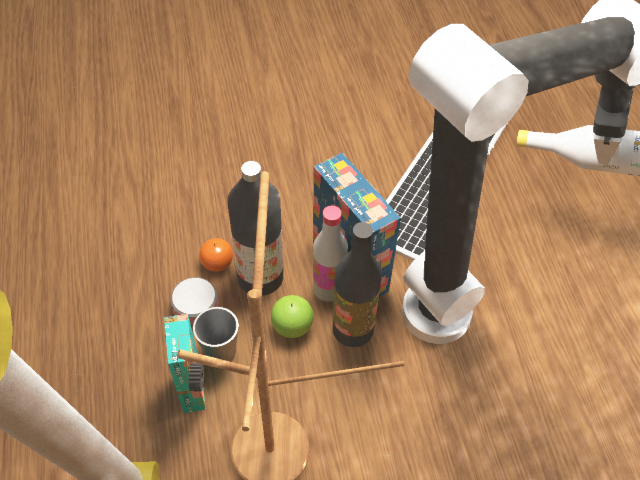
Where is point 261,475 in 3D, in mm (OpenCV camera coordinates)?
(-93, 376, 1224)

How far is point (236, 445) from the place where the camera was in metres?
1.252

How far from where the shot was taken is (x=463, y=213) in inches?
42.76

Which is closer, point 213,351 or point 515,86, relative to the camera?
point 515,86

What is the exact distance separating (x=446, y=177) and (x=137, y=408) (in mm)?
667

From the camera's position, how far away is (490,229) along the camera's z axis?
1536 mm

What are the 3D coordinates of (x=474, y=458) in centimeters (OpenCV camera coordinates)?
(25.4, 35.9, 125.9)

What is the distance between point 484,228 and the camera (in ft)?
5.043

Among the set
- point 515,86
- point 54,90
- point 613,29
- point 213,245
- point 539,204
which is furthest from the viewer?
point 54,90

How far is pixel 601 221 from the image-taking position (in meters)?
1.552

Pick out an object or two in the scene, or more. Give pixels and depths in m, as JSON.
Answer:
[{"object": "cup", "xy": [217, 332], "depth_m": 1.359}, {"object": "box", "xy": [178, 367], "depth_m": 1.164}]

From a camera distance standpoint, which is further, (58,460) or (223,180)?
(223,180)

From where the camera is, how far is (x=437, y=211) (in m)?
1.100

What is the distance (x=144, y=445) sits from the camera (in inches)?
49.78

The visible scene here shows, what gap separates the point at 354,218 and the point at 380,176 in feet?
1.188

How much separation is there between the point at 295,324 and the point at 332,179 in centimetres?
26.0

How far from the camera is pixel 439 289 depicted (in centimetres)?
127.9

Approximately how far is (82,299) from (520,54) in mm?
911
